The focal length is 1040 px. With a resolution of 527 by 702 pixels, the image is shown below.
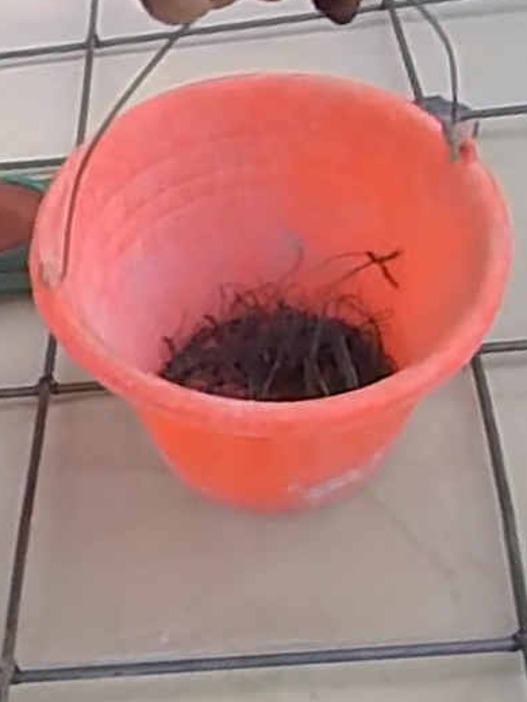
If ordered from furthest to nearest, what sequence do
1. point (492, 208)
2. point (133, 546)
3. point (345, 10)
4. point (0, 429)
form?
point (0, 429), point (133, 546), point (492, 208), point (345, 10)

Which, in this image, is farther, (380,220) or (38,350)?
(38,350)

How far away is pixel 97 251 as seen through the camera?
60.0 cm

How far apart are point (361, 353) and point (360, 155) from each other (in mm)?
114

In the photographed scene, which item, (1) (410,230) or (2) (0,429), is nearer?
(1) (410,230)

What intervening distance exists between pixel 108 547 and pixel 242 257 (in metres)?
0.21

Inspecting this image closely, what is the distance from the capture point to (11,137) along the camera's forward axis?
0.98m

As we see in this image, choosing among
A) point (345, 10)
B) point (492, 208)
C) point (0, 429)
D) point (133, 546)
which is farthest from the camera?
point (0, 429)

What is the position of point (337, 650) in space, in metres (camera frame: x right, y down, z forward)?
(0.039, 0.158, 0.539)

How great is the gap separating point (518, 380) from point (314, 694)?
0.26 meters

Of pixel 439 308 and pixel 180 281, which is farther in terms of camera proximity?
pixel 180 281

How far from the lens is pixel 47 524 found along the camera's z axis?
606 millimetres

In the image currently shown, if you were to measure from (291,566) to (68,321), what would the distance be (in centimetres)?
19.5

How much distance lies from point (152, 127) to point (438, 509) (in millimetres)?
277

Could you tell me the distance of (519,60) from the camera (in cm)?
109.1

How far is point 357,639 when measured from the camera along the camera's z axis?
548 mm

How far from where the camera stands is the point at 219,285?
0.68 metres

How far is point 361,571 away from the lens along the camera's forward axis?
1.903ft

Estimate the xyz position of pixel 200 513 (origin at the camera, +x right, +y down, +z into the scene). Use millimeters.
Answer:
(-38, 98, 618)

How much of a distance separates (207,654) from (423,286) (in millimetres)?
236

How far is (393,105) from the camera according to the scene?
578 millimetres

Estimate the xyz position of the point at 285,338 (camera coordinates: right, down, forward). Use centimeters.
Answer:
(1.3, -0.7, 63.7)

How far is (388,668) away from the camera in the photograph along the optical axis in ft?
1.73
